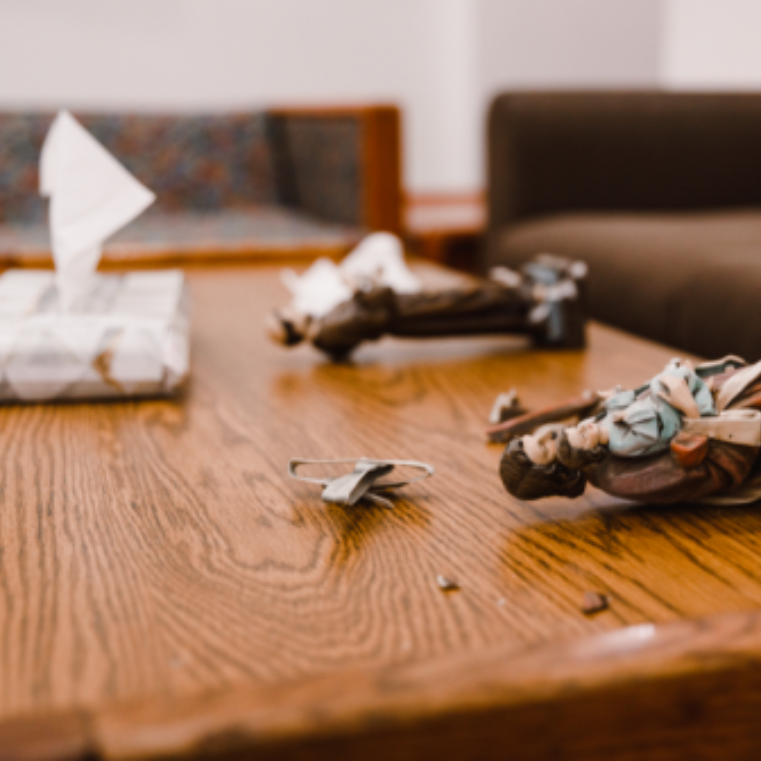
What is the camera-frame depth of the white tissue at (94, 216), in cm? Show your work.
Opposite edges: (64, 110), (64, 310)
Real size parallel to the image plane ≈ 17.5 cm
Size in pixels = 310 - 110 = 200 px
Focal length ≈ 980 px
Distance from the camera = focal length · real size / size in pixels = 980 · 17.5 / 200 = 85.8 cm
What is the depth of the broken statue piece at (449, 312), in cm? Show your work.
Opposite edges: (273, 316), (582, 304)
Real size parallel to the image plane ≈ 30.8 cm
Size in pixels = √((582 - 273)² + (316 - 304)²) = 309 px
Distance from the camera = focal length · real size / size in pixels = 980 · 30.8 / 309 = 97.7 cm
